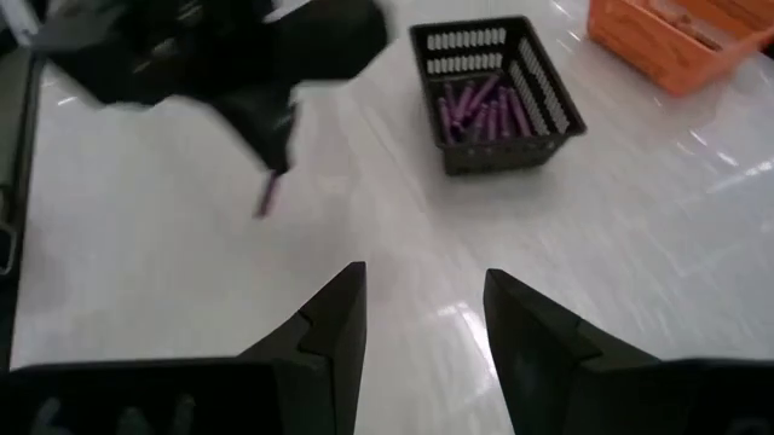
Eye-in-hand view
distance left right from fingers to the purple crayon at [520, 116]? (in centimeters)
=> It comes to 11.1 cm right.
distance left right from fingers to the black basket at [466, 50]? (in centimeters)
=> It comes to 6.5 cm right.
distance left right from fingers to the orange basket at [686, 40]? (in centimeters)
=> It comes to 25.5 cm right.
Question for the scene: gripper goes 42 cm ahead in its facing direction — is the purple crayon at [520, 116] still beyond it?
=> No.
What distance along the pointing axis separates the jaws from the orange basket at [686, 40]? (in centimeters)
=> The orange basket at [686, 40]: 28.6 cm.
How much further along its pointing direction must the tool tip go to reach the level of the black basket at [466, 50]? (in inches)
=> Around 12.8 in forward.
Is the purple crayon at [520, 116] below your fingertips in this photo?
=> No.
